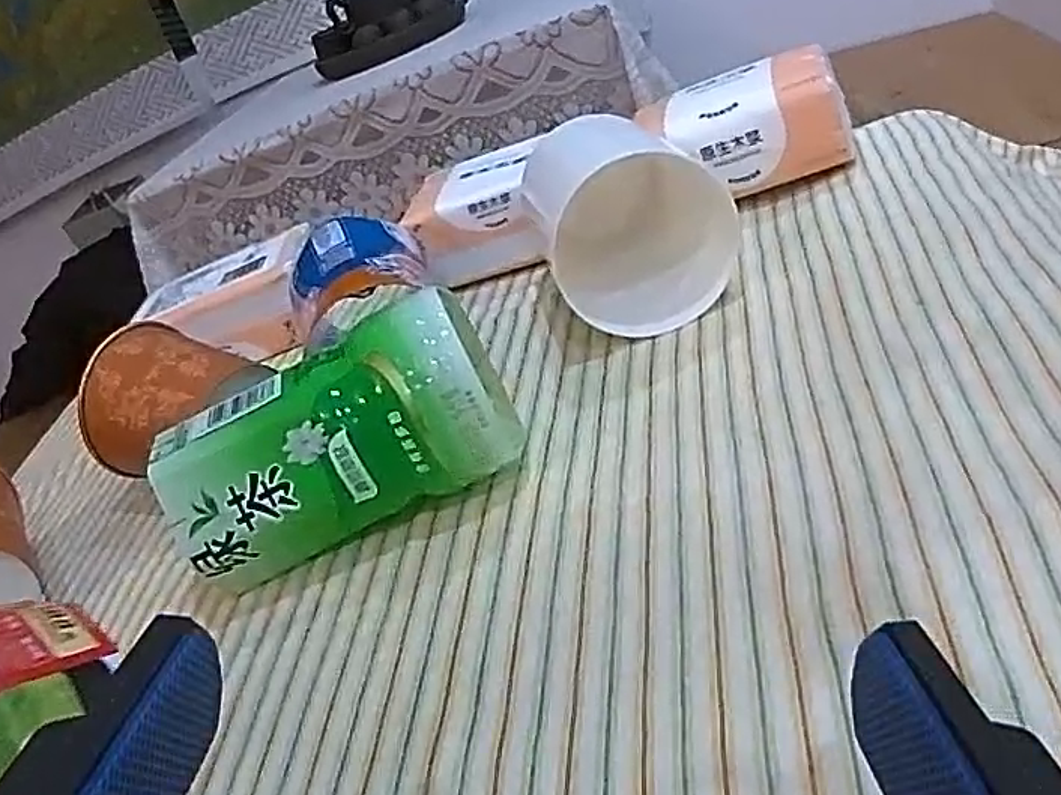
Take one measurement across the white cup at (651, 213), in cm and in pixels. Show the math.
Actual size ~ 7.3 cm
Opposite edges: (548, 252), (726, 185)
Size in pixels = sqrt((726 - 548)**2 + (252 - 185)**2) = 190 px
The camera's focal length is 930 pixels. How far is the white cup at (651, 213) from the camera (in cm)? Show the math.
Distance from the camera = focal length * actual size / size in pixels = 930 * 7.3 / 190 = 35.7 cm
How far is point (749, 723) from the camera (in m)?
0.20
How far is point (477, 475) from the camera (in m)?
0.30
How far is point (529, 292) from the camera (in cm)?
44.2
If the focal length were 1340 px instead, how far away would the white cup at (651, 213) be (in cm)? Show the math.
Distance from the camera = focal length * actual size / size in pixels = 1340 * 7.3 / 190 = 51.5 cm
